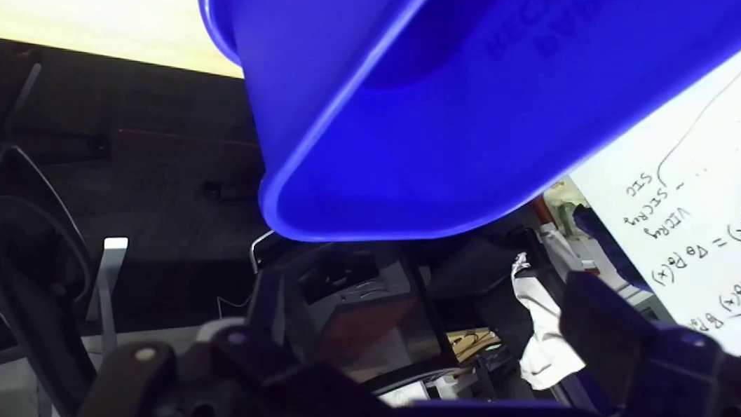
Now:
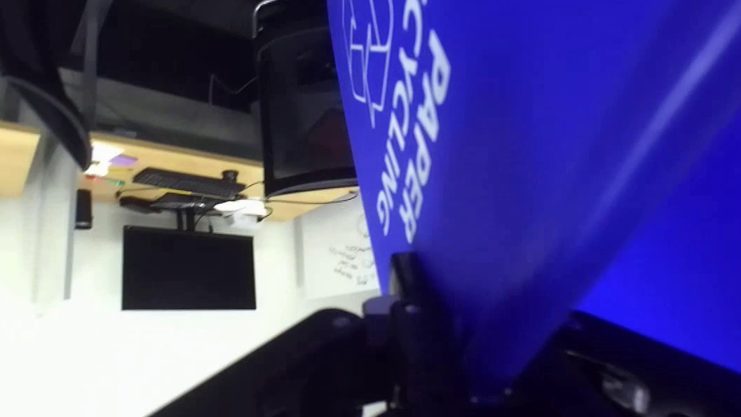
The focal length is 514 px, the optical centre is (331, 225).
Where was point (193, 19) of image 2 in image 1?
[192, 260]
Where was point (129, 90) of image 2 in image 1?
[145, 335]
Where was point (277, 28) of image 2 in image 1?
[274, 261]
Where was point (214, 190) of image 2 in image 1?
hidden
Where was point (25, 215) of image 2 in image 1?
out of view
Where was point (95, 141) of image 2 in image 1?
hidden
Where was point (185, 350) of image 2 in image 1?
out of view
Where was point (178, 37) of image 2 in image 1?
[182, 278]
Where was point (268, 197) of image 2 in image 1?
out of view
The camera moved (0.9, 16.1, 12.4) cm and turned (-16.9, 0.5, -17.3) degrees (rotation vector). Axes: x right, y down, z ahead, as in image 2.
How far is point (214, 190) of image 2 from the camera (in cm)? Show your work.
In image 1: hidden, so can't triangulate
Depth by eye ≈ 233.9 cm
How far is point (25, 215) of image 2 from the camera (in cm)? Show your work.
In image 1: out of view, so can't triangulate
Depth by eye ≈ 233.4 cm
